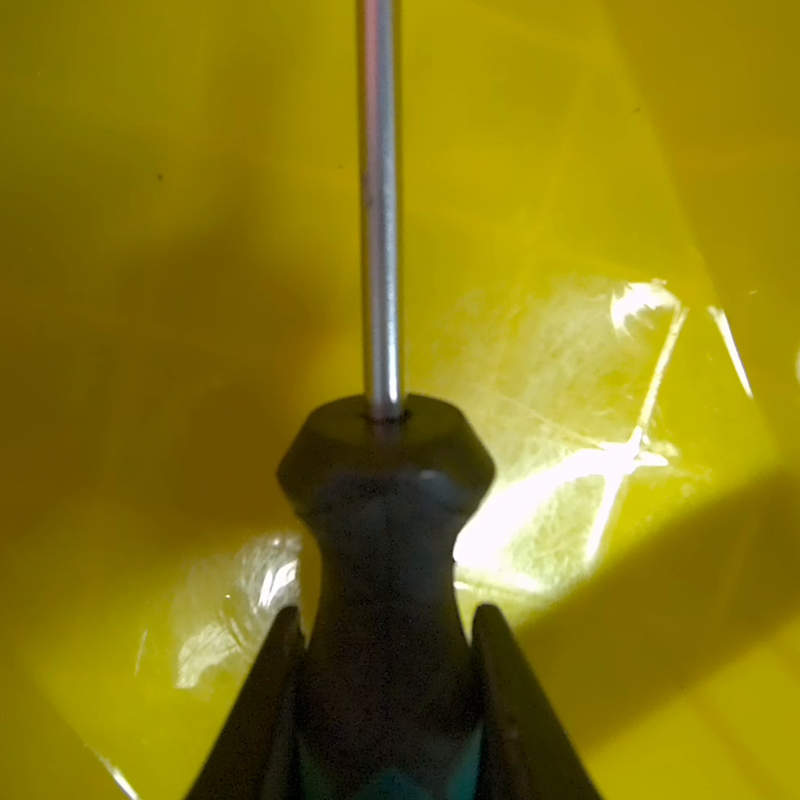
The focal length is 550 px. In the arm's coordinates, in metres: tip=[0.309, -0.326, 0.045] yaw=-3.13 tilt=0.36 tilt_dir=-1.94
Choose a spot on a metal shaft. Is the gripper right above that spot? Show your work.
Metal shaft: at (378, 99)
Spot straight below the gripper: (385, 575)
Gap right in the picture ≈ -0.004 m
Gap up in the picture ≈ 0.080 m
Picture right, in the arm's axes = (cos(yaw), sin(yaw)) = (cos(-3.13), sin(-3.13)) = (-1.000, -0.012)
Picture up, in the arm's axes = (-sin(yaw), cos(yaw)) = (0.012, -1.000)
Move = gap right * picture right + gap up * picture up = -0.004 * (-1.000, -0.012) + 0.080 * (0.012, -1.000) = (0.005, -0.080) m
New position = tip + move = (0.309, -0.326) + (0.005, -0.080) = (0.314, -0.406) m
Distance to move = sqrt(0.005^2 + (-0.080)^2) = 0.080 m
Lined up (within 0.02 m)? 0.080 >= 0.02, so no
